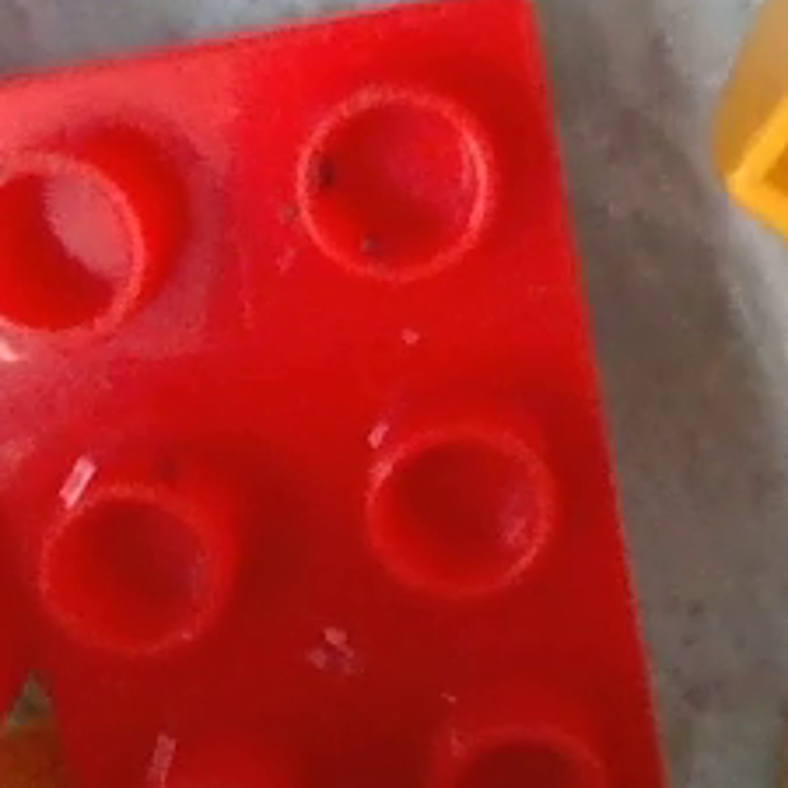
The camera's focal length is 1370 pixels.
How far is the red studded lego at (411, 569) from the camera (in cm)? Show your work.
Physical size ≈ 3.0 cm
Edge pixels: (39, 640), (621, 530)
Size in pixels = √((621 − 39)² + (640 − 530)²) = 592 px
Depth = focal length × physical size ÷ size in pixels = 1370 × 3.0 ÷ 592 = 6.9 cm
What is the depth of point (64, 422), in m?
0.07
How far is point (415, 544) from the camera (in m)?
0.07
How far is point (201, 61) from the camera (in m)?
0.07
